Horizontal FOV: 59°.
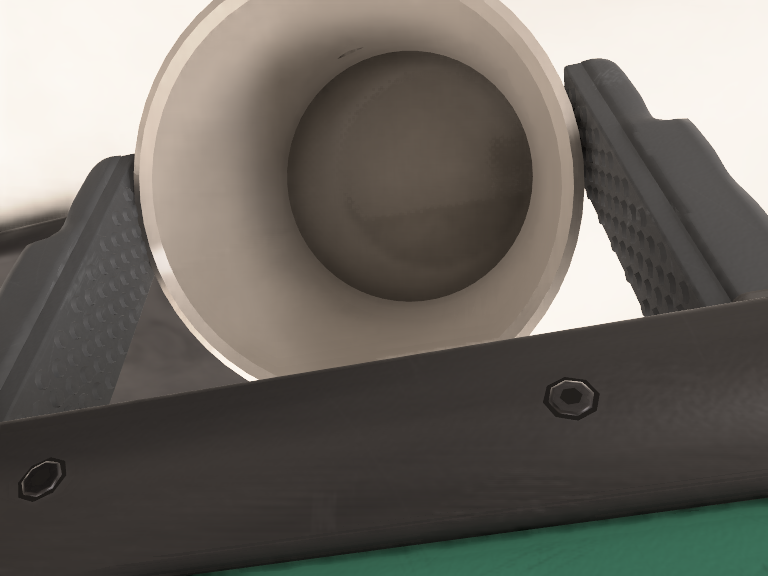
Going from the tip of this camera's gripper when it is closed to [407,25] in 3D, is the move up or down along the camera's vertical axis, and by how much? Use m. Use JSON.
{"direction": "up", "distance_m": 0.035}

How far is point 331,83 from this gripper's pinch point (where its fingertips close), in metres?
0.07

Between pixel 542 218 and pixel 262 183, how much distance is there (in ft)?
0.28

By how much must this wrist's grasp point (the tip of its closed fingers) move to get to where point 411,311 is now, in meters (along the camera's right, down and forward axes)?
(0.015, 0.037, 0.059)

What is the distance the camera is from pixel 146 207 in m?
0.14

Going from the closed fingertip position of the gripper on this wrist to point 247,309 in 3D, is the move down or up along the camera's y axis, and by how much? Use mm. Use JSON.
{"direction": "down", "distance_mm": 35}

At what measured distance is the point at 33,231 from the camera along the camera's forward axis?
342 mm

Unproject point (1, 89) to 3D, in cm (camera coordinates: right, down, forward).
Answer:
(-17.3, -9.0, 30.8)

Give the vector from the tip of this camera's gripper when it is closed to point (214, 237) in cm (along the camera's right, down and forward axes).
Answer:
(-3.5, 1.8, 1.6)

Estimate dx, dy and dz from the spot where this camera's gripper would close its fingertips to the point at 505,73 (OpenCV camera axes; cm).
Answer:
(3.5, -2.1, 1.2)

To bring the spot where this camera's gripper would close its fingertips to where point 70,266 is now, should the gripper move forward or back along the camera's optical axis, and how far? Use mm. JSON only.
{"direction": "back", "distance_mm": 31}

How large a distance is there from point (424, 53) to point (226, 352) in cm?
11.5

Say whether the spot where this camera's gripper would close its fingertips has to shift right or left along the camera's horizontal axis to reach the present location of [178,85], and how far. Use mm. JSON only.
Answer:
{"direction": "left", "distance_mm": 35}

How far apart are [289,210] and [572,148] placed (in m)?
0.12

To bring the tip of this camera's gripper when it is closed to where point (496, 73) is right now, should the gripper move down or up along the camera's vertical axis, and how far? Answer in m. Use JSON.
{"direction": "up", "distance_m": 0.026}

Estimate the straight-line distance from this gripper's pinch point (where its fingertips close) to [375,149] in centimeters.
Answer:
6.7

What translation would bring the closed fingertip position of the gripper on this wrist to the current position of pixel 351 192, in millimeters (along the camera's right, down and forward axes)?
(-4, 0, 69)

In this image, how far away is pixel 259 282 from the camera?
17.7 centimetres

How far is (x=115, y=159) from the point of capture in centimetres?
14.5

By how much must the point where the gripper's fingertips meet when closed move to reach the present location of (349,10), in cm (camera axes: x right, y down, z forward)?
(-0.1, -3.3, 0.5)
